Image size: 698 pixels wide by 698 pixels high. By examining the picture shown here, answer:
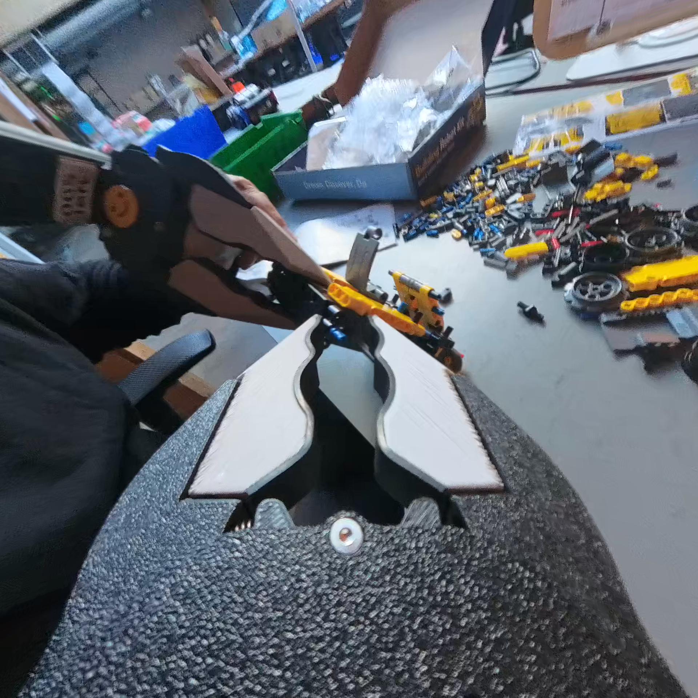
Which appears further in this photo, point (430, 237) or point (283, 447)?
point (430, 237)

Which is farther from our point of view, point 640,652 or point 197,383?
point 197,383

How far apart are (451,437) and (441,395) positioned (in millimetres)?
16

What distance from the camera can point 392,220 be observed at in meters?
0.430

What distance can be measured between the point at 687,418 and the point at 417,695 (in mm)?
241

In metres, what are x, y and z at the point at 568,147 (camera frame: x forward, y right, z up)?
(0.356, 0.267, 0.245)

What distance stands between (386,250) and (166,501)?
0.382 metres

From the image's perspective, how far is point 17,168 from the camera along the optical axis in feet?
0.450

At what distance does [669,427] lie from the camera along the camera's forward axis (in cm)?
17.7

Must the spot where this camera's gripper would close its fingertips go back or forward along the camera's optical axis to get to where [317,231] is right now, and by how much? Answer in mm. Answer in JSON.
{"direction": "forward", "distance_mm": 334}

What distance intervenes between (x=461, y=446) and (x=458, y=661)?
0.133ft

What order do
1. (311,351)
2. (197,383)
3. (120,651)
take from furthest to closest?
(197,383), (311,351), (120,651)

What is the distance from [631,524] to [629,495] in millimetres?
15

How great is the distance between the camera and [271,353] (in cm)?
10.7

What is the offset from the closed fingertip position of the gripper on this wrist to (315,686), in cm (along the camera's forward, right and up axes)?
(-11.6, -0.4, -5.7)

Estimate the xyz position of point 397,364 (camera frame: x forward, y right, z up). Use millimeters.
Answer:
(102, 17, -5)

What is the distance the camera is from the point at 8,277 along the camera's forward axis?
301mm

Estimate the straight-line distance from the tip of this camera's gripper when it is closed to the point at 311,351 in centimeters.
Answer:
4.9

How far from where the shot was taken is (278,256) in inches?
7.02

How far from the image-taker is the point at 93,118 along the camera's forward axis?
10.746 ft

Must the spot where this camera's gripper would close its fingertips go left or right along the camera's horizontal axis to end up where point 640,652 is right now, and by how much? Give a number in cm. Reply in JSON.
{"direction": "right", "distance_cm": 4.3}

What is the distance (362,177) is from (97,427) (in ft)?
1.487

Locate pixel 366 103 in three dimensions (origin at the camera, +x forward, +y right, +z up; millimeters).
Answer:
(506, 30, 425)

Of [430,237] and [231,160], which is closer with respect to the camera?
[430,237]

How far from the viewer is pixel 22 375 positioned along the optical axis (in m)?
0.237

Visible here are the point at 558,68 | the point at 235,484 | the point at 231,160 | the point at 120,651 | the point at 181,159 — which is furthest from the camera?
the point at 231,160

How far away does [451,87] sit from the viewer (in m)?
0.425
